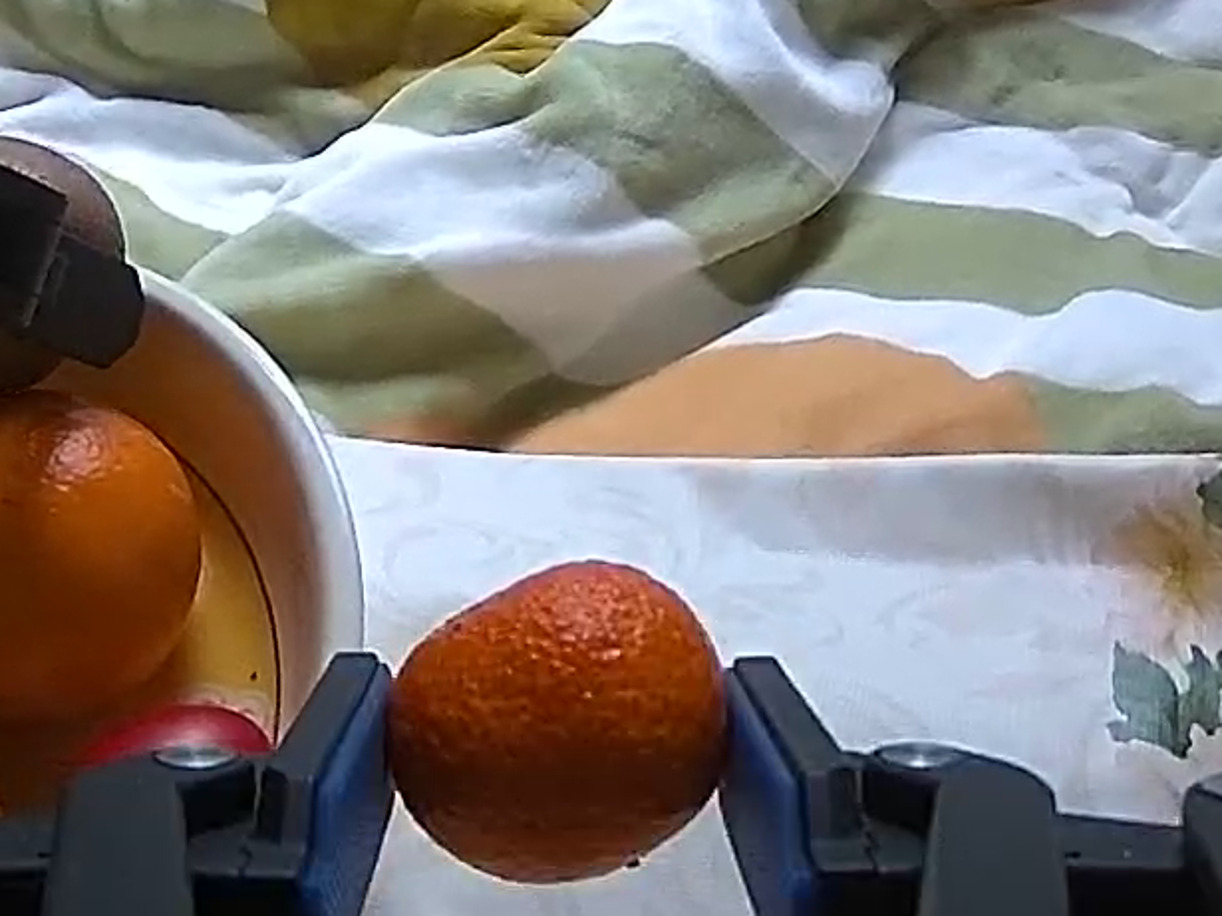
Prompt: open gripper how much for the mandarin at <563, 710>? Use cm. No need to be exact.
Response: 3cm

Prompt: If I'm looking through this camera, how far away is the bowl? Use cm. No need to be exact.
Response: 25cm

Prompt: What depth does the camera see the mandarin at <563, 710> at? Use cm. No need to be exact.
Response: 12cm

